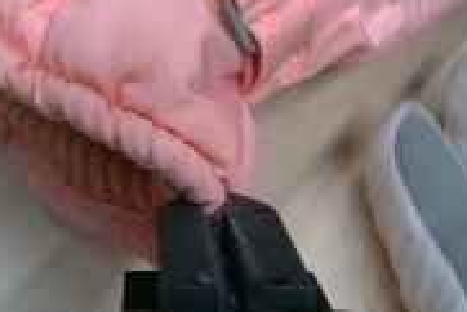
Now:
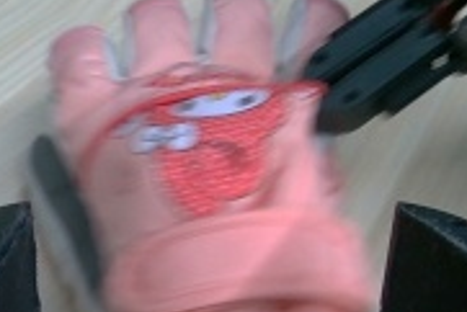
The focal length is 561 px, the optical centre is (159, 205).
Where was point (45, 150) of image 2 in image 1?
hidden
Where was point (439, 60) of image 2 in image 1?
moved
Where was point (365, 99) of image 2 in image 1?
moved
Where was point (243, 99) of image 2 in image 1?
out of view
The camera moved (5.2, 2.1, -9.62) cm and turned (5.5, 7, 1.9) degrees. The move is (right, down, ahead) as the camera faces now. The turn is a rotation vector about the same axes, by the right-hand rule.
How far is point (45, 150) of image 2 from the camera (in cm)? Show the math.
Match in image 1: hidden, so can't triangulate
Depth by eye ~ 25.3 cm
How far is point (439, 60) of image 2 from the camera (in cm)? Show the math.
Match in image 1: it moved, so can't triangulate
Depth by eye ~ 15.3 cm
